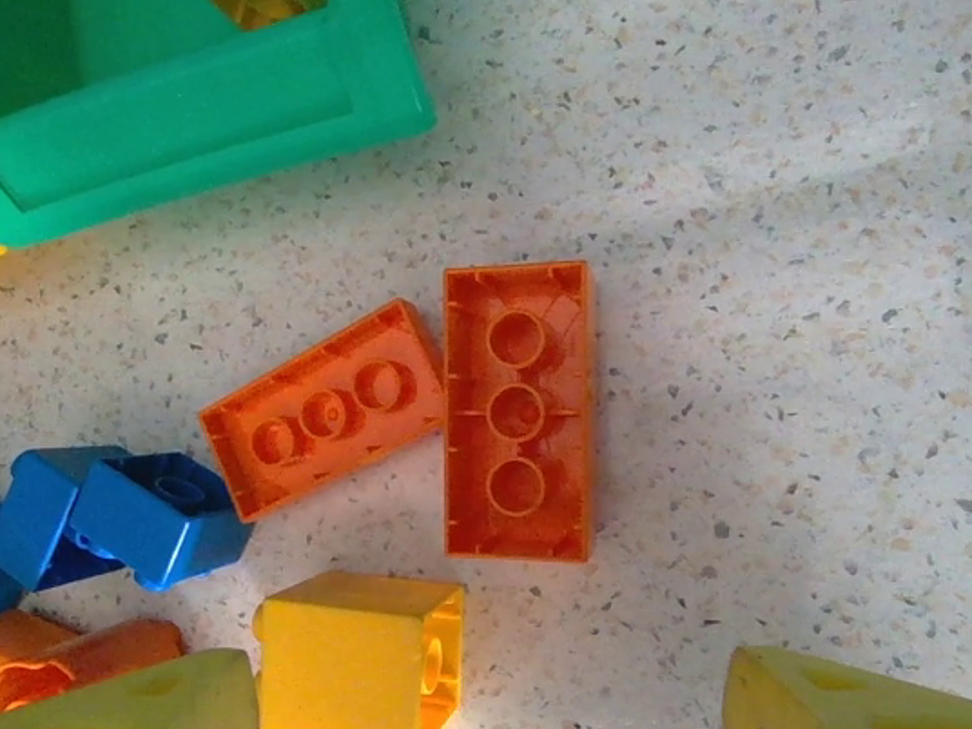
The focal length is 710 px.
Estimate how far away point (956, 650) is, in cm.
15.0
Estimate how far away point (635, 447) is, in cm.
16.8
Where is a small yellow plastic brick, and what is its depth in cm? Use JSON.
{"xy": [356, 664], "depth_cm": 15.3}
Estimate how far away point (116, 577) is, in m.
0.209
